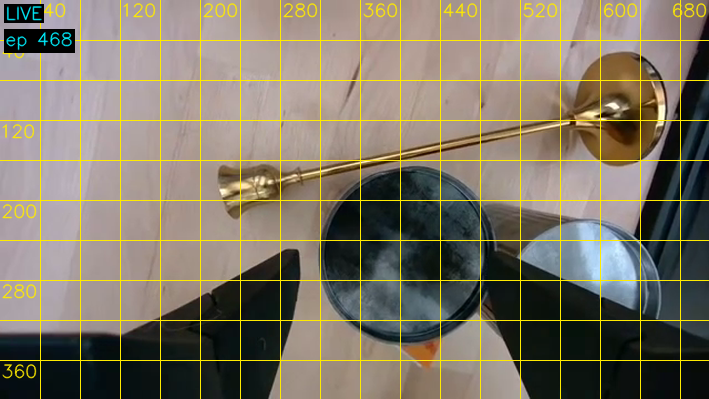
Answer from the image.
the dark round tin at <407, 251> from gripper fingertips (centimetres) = 5.0
